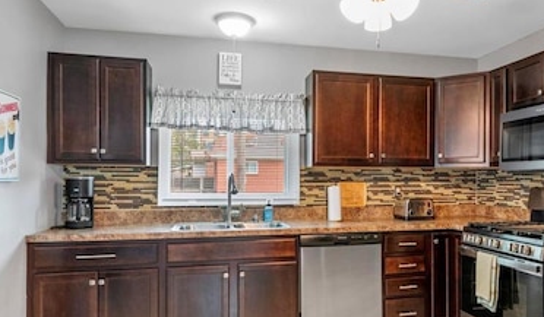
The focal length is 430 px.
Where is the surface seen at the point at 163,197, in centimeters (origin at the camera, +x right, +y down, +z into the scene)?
(-88, 33, 361)

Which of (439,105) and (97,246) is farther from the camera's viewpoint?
(439,105)

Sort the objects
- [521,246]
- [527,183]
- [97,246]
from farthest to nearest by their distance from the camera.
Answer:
[527,183]
[97,246]
[521,246]

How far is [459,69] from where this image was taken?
13.7ft

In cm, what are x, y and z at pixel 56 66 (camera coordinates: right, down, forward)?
(-151, -65, 320)

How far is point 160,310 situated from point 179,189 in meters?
1.05

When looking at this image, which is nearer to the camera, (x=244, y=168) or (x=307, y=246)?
(x=307, y=246)

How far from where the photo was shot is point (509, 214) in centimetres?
368

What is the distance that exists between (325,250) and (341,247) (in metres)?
0.13

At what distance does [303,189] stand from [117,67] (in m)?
1.78

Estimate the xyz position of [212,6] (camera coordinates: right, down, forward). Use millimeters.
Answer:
(-393, -1035, 3029)

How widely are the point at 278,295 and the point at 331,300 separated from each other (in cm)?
40

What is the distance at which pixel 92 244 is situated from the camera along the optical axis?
2.93m

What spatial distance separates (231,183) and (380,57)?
1.83 meters

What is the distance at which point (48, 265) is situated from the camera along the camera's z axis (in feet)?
9.41

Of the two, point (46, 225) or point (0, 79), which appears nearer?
point (0, 79)

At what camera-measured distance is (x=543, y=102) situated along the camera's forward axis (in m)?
2.89

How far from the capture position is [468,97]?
141 inches

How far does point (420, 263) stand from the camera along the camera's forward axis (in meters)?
3.33

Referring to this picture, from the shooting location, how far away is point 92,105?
3.25 meters

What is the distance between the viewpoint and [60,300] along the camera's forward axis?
287 centimetres

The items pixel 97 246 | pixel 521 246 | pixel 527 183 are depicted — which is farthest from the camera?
pixel 527 183

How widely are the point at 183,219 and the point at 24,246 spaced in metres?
1.15
